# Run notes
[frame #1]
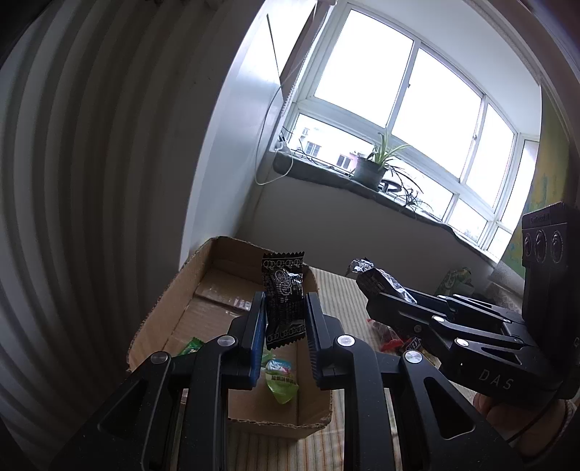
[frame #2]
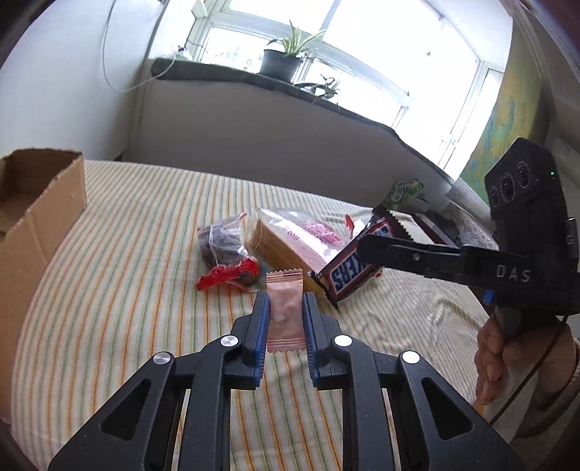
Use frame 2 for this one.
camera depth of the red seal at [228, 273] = 165 mm
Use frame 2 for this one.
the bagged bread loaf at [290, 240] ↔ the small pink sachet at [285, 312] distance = 98 mm
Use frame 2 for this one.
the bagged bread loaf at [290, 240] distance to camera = 201 mm
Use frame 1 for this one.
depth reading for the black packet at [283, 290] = 111 mm
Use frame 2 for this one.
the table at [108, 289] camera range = 128 mm
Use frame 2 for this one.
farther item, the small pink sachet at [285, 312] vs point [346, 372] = The small pink sachet at [285, 312]
